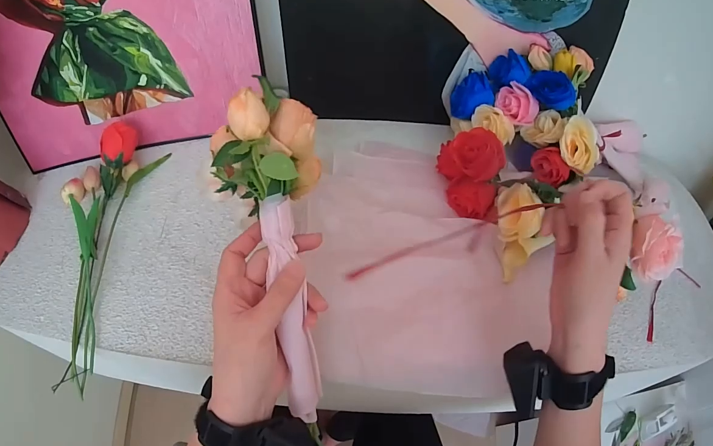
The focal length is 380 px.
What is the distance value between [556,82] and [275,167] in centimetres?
35.5

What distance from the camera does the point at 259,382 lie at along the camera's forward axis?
24.5 cm

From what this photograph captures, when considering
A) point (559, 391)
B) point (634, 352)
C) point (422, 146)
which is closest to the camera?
point (559, 391)

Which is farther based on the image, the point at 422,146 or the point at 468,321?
the point at 422,146

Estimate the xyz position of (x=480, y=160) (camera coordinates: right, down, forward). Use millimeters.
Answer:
(137, -70, 394)

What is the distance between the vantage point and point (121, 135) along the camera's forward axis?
416 mm

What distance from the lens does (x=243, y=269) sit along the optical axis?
0.29 metres

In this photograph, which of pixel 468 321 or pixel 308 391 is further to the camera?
pixel 468 321

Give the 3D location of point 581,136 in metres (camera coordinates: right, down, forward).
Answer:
(0.286, -0.116, 0.403)

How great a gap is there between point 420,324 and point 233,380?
19.2cm

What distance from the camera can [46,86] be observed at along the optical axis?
0.38 m

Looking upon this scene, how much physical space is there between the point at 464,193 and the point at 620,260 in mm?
213

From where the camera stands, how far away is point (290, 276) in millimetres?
275

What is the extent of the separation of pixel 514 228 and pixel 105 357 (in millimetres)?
837

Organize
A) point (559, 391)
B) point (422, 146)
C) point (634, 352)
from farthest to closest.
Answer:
1. point (422, 146)
2. point (634, 352)
3. point (559, 391)

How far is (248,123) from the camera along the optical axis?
0.24 meters

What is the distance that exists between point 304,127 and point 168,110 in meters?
0.30

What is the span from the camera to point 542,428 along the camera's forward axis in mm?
286

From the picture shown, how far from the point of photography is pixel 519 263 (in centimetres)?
38.5

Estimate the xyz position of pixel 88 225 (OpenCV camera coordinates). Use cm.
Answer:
(-33.8, -0.6, 38.9)

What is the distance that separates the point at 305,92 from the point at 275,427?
0.40 meters

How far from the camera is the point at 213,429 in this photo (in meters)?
0.24
